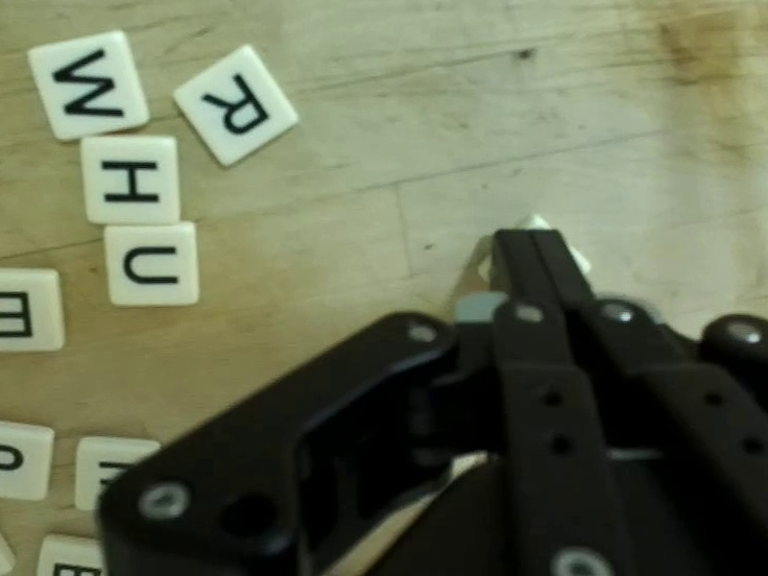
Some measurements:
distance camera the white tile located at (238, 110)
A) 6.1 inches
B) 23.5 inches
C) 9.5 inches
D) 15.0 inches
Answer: A)
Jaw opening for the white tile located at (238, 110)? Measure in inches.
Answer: 0.7 inches
